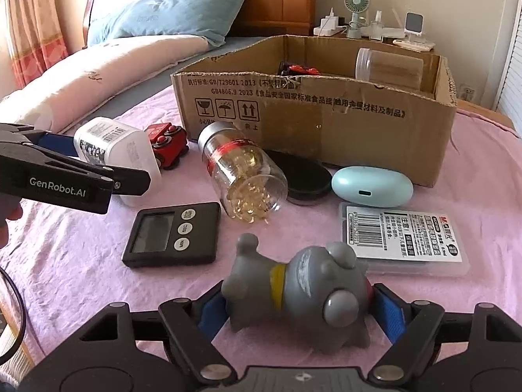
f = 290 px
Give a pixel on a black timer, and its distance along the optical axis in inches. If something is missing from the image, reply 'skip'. (172, 234), 7 inches
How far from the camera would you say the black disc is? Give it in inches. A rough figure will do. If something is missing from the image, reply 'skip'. around 9 inches
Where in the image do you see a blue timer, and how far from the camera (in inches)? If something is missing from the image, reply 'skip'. skip
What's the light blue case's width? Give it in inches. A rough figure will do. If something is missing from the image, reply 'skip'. around 1 inch
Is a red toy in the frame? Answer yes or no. yes
